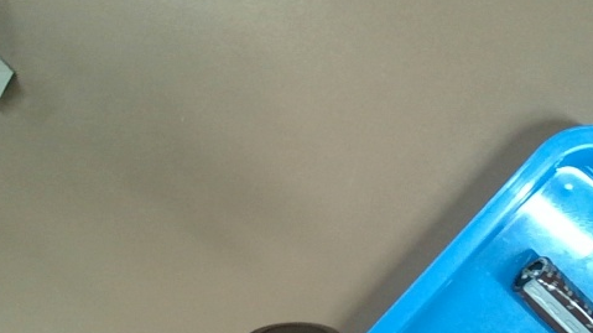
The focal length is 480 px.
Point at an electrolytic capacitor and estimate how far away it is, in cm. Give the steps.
Position in the image: (589, 332)
Endpoints: (549, 326), (582, 292)
Apparent span = sqrt((582 - 549)^2 + (326 - 292)^2) = 47 px
Physical span: about 2.8 cm
Depth = focal length * physical span / apparent span = 480 * 2.8 / 47 = 28.6 cm
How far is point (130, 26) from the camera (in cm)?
32.6
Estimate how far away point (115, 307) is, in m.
0.354
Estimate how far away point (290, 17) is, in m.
0.313
